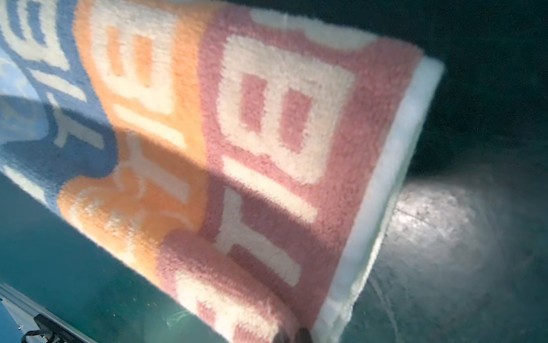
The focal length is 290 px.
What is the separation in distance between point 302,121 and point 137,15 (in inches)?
2.60

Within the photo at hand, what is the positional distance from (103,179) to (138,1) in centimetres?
8.2

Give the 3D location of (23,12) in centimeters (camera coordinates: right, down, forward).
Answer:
(-10.6, -6.3, 13.1)

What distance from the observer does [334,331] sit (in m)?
0.100

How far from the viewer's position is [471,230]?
100 millimetres

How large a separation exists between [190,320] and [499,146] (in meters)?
0.233

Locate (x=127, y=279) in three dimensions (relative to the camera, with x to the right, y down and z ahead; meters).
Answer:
(-0.129, 0.090, 0.261)

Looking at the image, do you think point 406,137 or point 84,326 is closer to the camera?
point 406,137

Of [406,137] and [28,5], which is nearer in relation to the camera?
[406,137]

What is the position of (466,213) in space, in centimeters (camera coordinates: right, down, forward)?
(6.7, 1.4, 9.8)

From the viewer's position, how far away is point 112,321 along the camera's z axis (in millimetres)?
332

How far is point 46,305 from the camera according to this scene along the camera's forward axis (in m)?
0.457

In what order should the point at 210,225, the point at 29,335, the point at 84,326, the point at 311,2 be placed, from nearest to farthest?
1. the point at 311,2
2. the point at 210,225
3. the point at 84,326
4. the point at 29,335

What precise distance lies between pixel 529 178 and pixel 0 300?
903mm

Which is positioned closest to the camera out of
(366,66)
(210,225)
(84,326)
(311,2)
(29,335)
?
(366,66)

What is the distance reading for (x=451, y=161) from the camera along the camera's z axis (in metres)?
0.094

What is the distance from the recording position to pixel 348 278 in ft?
0.316

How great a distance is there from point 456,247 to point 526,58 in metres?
0.061

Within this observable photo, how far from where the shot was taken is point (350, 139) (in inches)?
3.23

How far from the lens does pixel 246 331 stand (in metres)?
0.099

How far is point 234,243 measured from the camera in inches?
4.64

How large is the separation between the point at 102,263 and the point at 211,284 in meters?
0.224
